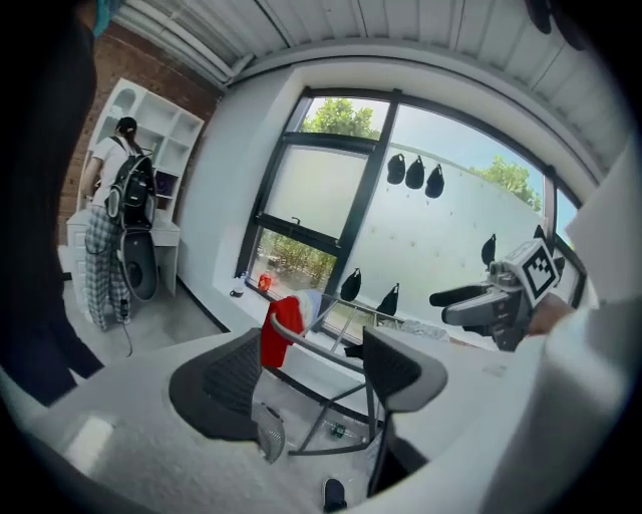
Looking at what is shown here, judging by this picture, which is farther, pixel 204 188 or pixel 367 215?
pixel 204 188

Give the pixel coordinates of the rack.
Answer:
(333, 343)

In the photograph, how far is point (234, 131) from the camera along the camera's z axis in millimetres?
1126

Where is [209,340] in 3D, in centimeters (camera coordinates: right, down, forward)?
(-6.5, 5.1, 7.2)

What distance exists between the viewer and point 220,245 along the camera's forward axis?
1.161m

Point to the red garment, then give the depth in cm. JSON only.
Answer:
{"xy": [274, 349], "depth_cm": 57.1}

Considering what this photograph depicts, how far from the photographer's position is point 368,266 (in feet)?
3.588

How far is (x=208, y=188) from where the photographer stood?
124.0 centimetres

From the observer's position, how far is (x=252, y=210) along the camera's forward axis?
133.3 centimetres

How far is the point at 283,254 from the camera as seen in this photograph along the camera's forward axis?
135.7 centimetres

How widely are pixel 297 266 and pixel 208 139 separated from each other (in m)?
1.855

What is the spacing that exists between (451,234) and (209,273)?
6.616ft

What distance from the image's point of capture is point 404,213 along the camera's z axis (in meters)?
0.990

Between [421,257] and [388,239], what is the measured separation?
0.896ft

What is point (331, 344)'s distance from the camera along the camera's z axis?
1.065 m

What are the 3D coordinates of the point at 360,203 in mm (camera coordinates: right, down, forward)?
(299, -367, 1018)

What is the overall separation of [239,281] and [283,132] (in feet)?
5.041

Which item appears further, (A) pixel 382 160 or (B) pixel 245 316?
(B) pixel 245 316

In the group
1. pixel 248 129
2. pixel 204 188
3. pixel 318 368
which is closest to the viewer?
pixel 318 368
